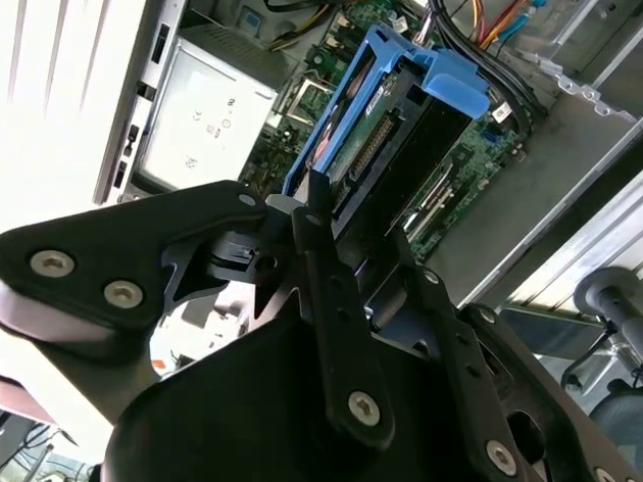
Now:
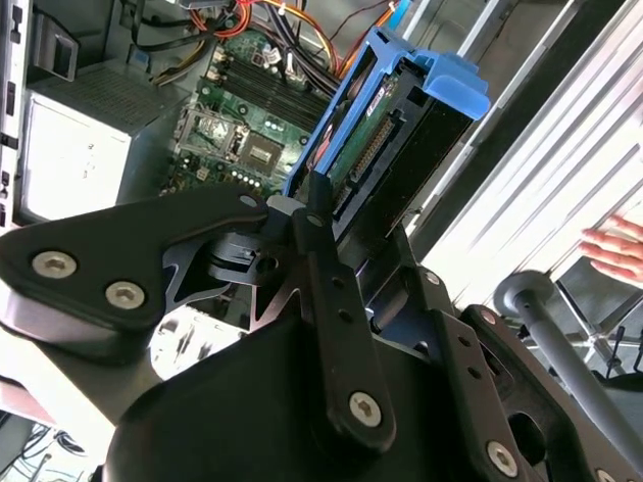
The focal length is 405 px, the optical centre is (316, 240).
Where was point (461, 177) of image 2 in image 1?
[631, 152]
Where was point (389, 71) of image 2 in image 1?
moved
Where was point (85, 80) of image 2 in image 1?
[214, 35]
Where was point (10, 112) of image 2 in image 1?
[156, 59]
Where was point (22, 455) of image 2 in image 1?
[25, 446]
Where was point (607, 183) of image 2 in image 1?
out of view
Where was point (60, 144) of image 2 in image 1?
[198, 98]
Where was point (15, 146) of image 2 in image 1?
[152, 98]
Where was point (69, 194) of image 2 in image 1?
[195, 154]
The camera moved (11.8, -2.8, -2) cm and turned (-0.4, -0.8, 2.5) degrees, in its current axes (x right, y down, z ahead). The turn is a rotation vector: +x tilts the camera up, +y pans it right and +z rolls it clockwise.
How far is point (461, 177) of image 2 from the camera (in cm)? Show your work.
In image 1: (631, 152)
Lens distortion: small
Corrected for the turn = (631, 152) rotated by (0.4, 0.8, -2.5) degrees = (636, 134)
Shift in x = 636 − 461 = 175 px
Pixels from centre = 636 − 316 = 320 px
Depth = (focal length × move right − pixels from centre × move ahead) ÷ shift = (405 × 11.8 − 320 × (-2)) ÷ 175 = (4779 − (-640)) ÷ 175 = 5419 ÷ 175 = 31.0 cm
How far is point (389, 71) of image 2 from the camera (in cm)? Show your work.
In image 1: it moved, so can't triangulate
Depth ≈ 13.2 cm
